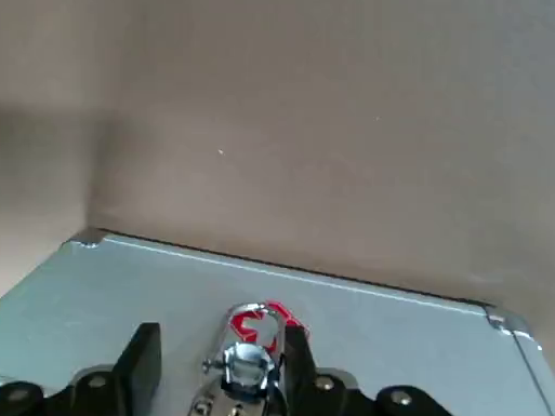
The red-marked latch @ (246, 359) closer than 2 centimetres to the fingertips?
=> yep
